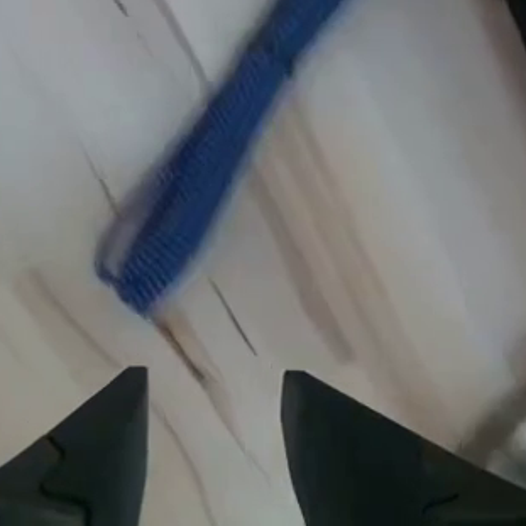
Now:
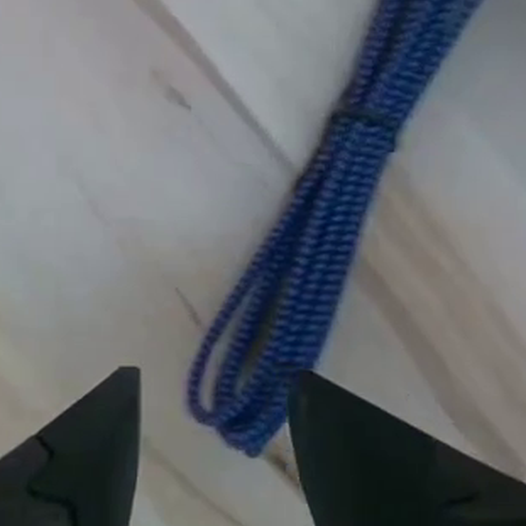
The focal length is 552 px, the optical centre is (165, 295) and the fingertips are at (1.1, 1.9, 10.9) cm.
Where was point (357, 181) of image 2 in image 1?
[260, 102]
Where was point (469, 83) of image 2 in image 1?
[360, 32]
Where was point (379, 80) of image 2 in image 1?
[289, 16]
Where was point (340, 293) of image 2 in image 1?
[232, 194]
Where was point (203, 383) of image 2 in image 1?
[111, 254]
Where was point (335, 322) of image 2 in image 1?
[225, 216]
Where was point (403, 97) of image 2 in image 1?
[305, 33]
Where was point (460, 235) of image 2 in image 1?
[334, 158]
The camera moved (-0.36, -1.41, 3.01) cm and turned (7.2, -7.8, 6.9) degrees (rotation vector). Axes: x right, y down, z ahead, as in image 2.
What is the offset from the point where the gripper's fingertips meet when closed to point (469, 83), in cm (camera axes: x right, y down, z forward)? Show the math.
Same point in image 1: (360, 32)
Lens distortion: small
Without the rotation = (360, 32) rotated by (-7.2, 7.8, -6.9) degrees = (406, 76)
Disparity in x = 406 - 469 = -63 px
Pixels from centre = 406 - 165 = 241 px
Depth = (focal length * move right - pixels from centre * move ahead) / disparity = (552 * (-0.36) - 241 * 3.01) / (-63) = (-198.72 - 725.41) / (-63) = -924.13 / (-63) = 14.7 cm
Right of the camera = (x - centre x) * depth / focal length = (469 - 165) * 14.7 / 552 = 8.1 cm
Down from the camera = (y - centre y) * depth / focal length = (83 - 295) * 14.7 / 552 = -5.6 cm
Offset = (right, down, depth) - fingertips = (8.1, -5.6, 14.7) - (1.1, 1.9, 10.9) = (7.0, -7.5, 3.8) cm
Between the fingers? no
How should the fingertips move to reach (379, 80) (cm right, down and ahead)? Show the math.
Same point in image 1: (289, 16)
Lens distortion: small
Without the rotation = (289, 16) rotated by (-7.2, 7.8, -6.9) degrees = (331, 73)
Disparity in x = 331 - 379 = -48 px
Pixels from centre = 331 - 165 = 166 px
Depth = (focal length * move right - pixels from centre * move ahead) / disparity = (552 * (-0.36) - 166 * 3.01) / (-48) = (-198.72 - 499.66) / (-48) = -698.38 / (-48) = 14.5 cm
Right of the camera = (x - centre x) * depth / focal length = (379 - 165) * 14.5 / 552 = 5.6 cm
Down from the camera = (y - centre y) * depth / focal length = (80 - 295) * 14.5 / 552 = -5.6 cm
Offset = (right, down, depth) - fingertips = (5.6, -5.6, 14.5) - (1.1, 1.9, 10.9) = (4.5, -7.5, 3.6) cm
Between the fingers? no
